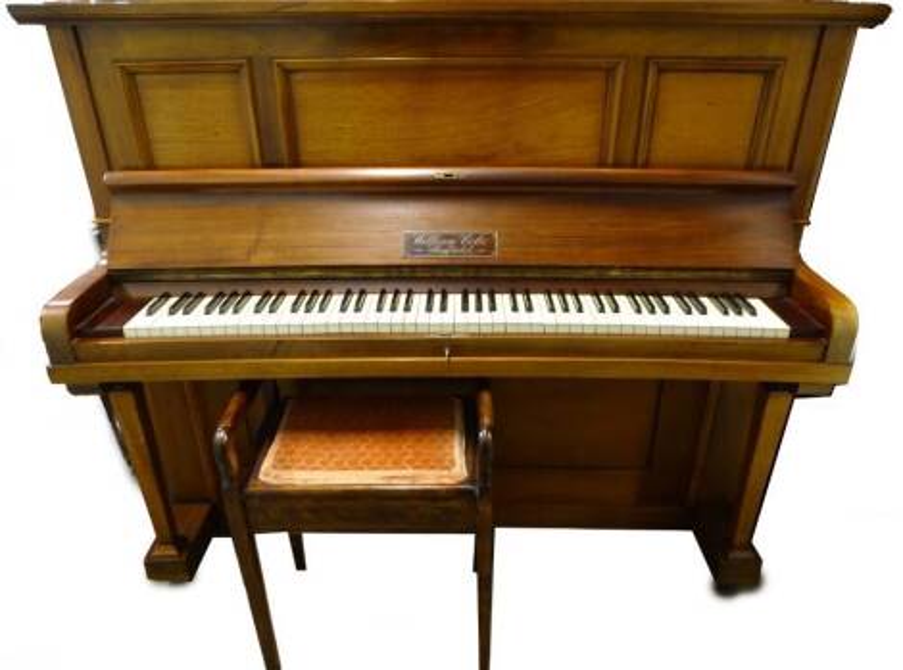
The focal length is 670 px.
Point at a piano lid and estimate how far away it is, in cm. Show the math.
Position in the image: (452, 221)
Endpoints: (112, 221), (792, 221)
Apparent size = 792 - 112 = 680 px
Real size ≈ 129.3 cm
Depth = focal length × real size / apparent size = 670 × 129.3 / 680 = 127.4 cm
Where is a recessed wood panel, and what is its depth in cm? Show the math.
Position in the image: (446, 114)
Endpoints: (285, 110), (611, 114)
Apparent size = √((611 - 285)² + (114 - 110)²) = 326 px
Real size ≈ 62.6 cm
Depth = focal length × real size / apparent size = 670 × 62.6 / 326 = 128.7 cm
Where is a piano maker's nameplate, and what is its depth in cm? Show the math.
Position in the image: (450, 244)
Endpoints: (406, 244), (494, 244)
Apparent size = 494 - 406 = 88 px
Real size ≈ 16.7 cm
Depth = focal length × real size / apparent size = 670 × 16.7 / 88 = 127.1 cm
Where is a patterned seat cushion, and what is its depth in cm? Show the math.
Position in the image: (367, 442)
Endpoints: (268, 450), (463, 438)
Apparent size = √((463 - 268)² + (450 - 438)²) = 195 px
Real size ≈ 34.9 cm
Depth = focal length × real size / apparent size = 670 × 34.9 / 195 = 119.9 cm
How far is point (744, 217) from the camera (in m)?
1.27
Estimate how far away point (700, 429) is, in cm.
151.9
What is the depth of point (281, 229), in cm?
126.8
